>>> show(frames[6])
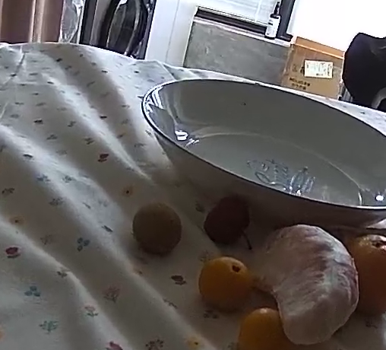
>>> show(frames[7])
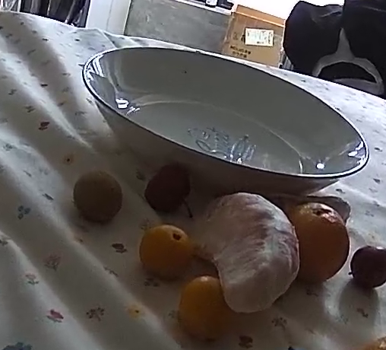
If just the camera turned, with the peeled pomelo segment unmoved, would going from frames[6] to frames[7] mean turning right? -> yes
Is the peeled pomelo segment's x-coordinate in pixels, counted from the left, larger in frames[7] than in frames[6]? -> no
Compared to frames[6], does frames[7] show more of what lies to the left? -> no
